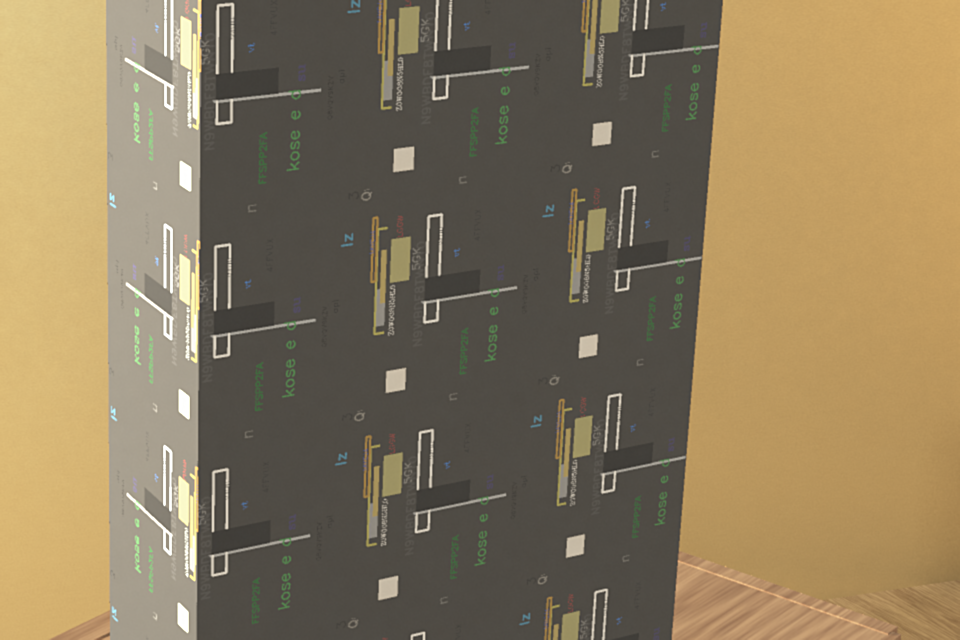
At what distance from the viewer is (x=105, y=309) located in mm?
3672

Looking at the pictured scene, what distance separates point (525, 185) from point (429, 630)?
0.141 meters

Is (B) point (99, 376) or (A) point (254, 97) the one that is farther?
(B) point (99, 376)

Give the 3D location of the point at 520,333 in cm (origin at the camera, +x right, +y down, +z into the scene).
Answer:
(1.2, 0.4, 74.8)

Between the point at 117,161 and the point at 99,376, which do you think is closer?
the point at 117,161

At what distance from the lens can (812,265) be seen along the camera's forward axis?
411.2 cm

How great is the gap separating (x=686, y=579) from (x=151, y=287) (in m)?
0.324

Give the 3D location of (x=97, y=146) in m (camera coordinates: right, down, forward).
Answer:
(-0.542, -0.246, 3.583)

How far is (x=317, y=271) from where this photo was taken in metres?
0.704

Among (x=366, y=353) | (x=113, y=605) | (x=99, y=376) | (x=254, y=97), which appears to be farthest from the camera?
(x=99, y=376)

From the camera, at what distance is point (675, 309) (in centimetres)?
77.6

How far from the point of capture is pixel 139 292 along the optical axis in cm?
72.2

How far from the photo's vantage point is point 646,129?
2.453 ft

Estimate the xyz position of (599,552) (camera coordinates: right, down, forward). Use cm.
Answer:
(3.7, 7.3, 79.2)

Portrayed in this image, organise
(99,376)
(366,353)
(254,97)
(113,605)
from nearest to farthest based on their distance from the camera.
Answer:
(254,97) < (366,353) < (113,605) < (99,376)

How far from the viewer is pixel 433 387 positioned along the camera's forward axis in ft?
2.420

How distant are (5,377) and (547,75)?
301.4cm

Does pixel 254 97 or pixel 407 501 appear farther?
pixel 407 501

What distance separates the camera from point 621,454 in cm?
78.4

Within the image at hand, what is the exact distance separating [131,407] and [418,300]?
0.091 m

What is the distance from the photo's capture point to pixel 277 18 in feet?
2.203

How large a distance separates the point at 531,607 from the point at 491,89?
0.558 ft

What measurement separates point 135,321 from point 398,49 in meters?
0.112
